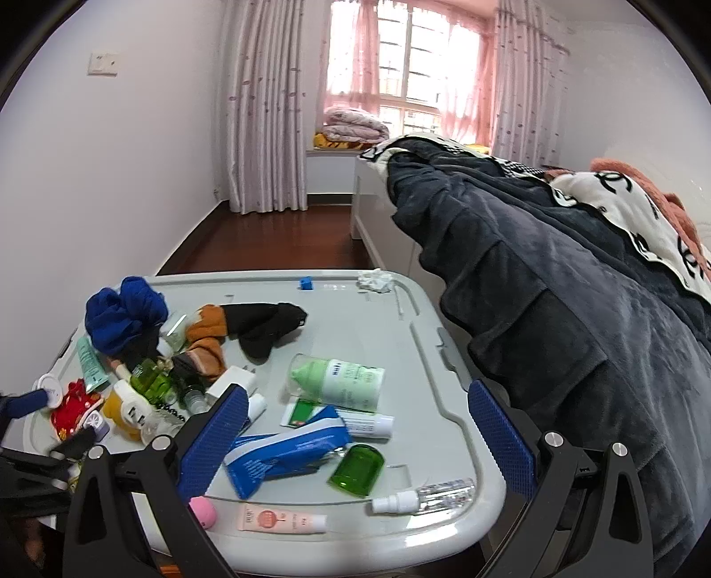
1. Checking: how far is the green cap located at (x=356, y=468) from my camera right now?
I'd say 0.205 m.
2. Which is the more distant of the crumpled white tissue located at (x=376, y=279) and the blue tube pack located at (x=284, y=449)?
The crumpled white tissue sits farther back.
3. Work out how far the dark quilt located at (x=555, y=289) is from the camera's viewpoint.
Approximately 0.246 m.
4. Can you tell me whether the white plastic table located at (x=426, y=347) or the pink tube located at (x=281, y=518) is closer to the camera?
That would be the pink tube.
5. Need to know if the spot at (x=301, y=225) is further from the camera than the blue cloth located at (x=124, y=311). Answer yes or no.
yes
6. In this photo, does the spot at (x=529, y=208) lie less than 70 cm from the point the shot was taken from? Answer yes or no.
yes
